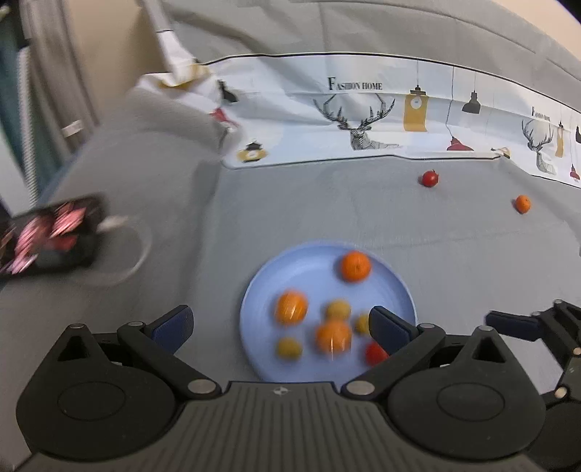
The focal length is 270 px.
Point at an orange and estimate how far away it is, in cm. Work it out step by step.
Pixel: (356, 264)
Edges: (340, 266), (371, 266)
Size in pixels = 371 - 340 = 31 px
Physical size ≈ 3.8 cm
Distance from the camera = focal length * physical size / size in pixels = 270 * 3.8 / 31 = 33.1 cm
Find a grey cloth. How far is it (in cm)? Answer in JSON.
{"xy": [467, 256], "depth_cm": 34.6}
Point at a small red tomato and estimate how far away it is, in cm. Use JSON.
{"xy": [374, 356], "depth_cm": 25.1}
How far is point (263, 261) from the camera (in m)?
0.352
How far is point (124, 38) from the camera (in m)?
0.516
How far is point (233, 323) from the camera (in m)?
0.291
